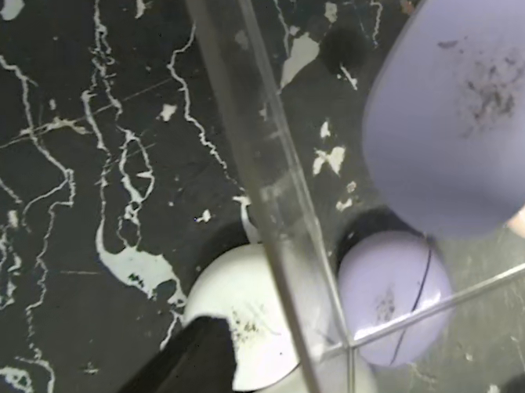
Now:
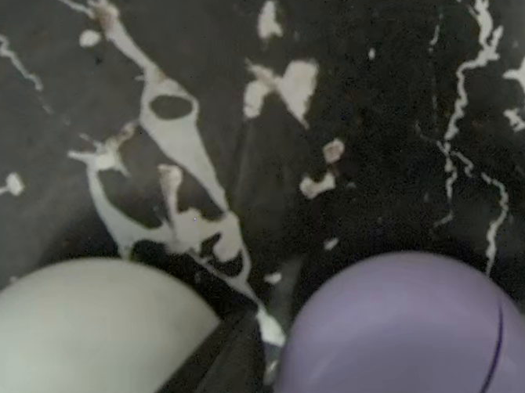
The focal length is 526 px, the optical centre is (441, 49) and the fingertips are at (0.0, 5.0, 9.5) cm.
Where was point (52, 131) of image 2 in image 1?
[227, 188]
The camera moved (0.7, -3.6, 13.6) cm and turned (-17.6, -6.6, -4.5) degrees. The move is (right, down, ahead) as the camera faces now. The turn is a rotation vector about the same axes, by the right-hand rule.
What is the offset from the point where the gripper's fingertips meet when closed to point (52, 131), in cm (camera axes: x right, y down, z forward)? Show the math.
Same point in image 1: (227, 188)
Lens distortion: small
With the camera's turn undone = (227, 188) rotated by (17.6, 6.6, 4.5) degrees = (296, 8)
Parallax in x = 296 − 52 = 244 px
Pixels from centre = 296 − 441 = -145 px
Depth = (focal length × move right − pixels from centre × move ahead) ÷ parallax = (526 × 0.7 − (-145) × 13.6) ÷ 244 = (368.2 − (-1972)) ÷ 244 = 2340.2 ÷ 244 = 9.6 cm
Right of the camera = (x − centre x) × depth ÷ focal length = (52 − 441) × 9.6 ÷ 526 = -7.1 cm
Down from the camera = (y − centre y) × depth ÷ focal length = (131 − 49) × 9.6 ÷ 526 = 1.5 cm
Offset = (right, down, depth) − fingertips = (-7.1, 1.5, 9.6) − (0.0, 5.0, 9.5) = (-7.1, -3.5, 0.1) cm
Between the fingers? no
